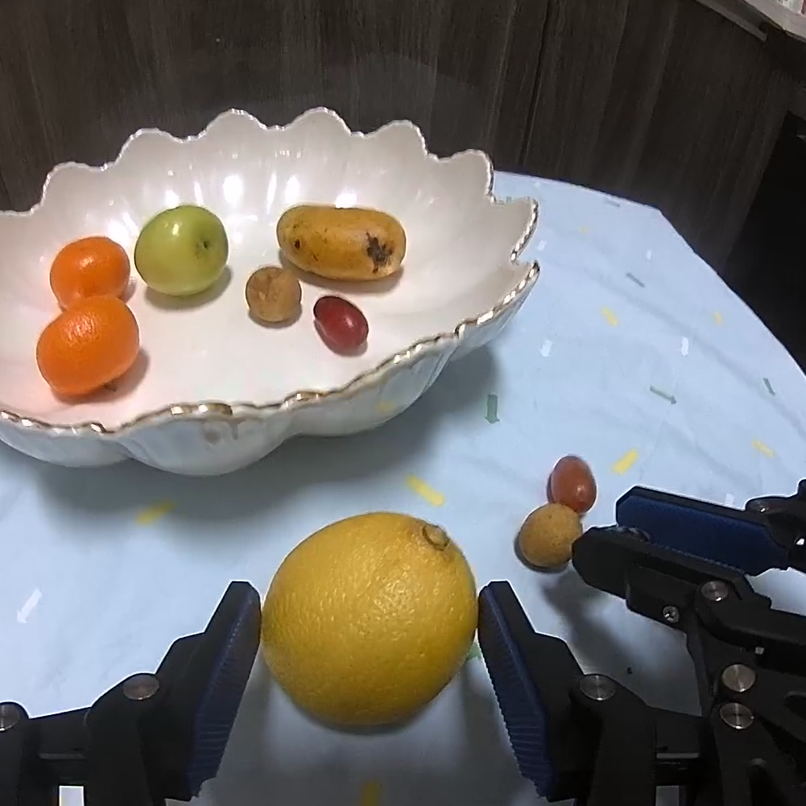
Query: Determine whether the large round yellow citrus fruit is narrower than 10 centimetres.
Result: yes
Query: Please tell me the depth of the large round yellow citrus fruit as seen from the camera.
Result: 10.2 centimetres
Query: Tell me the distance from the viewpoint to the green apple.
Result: 20.9 centimetres
